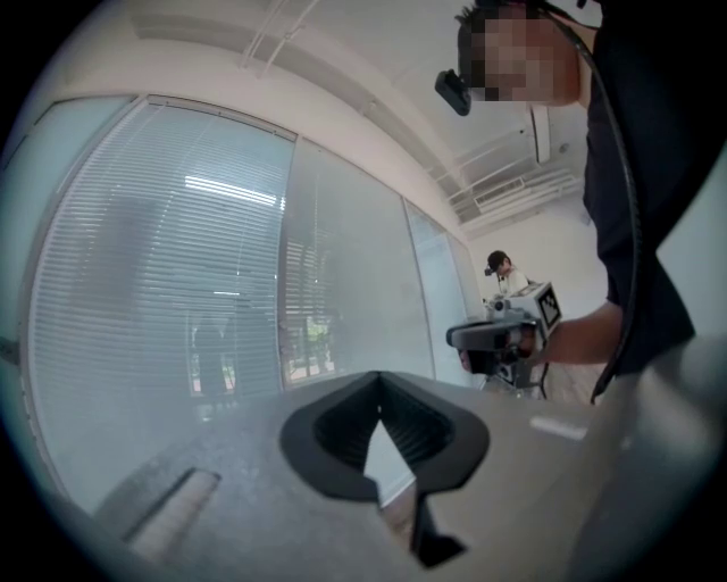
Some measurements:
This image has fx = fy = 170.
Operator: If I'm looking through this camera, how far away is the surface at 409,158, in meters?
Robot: Approximately 2.008 meters.
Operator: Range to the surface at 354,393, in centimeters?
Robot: Approximately 7.9 centimeters.
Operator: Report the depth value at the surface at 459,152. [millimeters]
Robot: Approximately 1906 millimeters.
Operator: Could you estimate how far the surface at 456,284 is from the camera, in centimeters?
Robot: Approximately 185.2 centimeters.
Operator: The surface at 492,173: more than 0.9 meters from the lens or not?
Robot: Yes.
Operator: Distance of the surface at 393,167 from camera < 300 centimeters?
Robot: Yes.
